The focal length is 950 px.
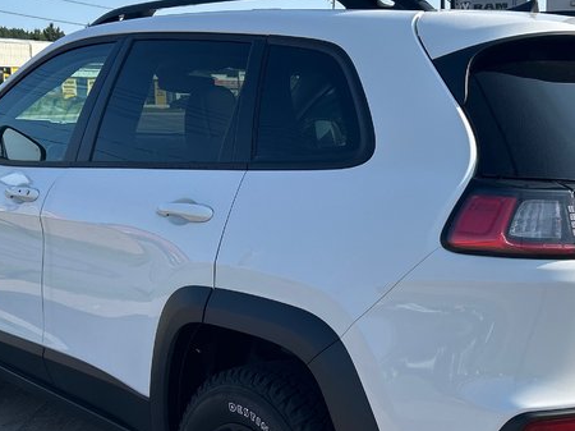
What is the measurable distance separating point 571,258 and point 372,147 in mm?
635

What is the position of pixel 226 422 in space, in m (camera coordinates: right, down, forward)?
(-0.18, 0.61, 2.79)

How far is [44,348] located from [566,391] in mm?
2342

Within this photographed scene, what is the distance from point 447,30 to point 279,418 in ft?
3.73

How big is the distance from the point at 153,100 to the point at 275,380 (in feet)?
4.15

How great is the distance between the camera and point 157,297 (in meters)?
3.09

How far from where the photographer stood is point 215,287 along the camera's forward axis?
9.26ft

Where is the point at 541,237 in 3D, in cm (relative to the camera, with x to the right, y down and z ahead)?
(59, 5, 215)

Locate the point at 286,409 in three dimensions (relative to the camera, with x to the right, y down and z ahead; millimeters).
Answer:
(-1, 522, 2545)

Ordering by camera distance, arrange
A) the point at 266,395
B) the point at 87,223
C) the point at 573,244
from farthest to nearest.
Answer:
the point at 87,223
the point at 266,395
the point at 573,244

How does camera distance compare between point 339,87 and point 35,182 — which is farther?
point 35,182

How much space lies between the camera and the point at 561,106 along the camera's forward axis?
2419 millimetres

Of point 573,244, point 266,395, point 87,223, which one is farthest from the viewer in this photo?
point 87,223

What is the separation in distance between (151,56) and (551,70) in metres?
1.59

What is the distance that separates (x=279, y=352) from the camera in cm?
282

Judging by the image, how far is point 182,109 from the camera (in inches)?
130

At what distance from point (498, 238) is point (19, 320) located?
8.02ft

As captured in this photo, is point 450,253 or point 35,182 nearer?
point 450,253

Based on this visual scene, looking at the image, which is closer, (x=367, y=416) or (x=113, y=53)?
(x=367, y=416)

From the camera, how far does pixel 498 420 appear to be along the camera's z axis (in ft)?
6.95

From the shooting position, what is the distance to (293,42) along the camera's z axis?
2950mm

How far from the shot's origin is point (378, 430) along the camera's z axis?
2.32m

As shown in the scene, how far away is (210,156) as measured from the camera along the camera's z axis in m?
3.07
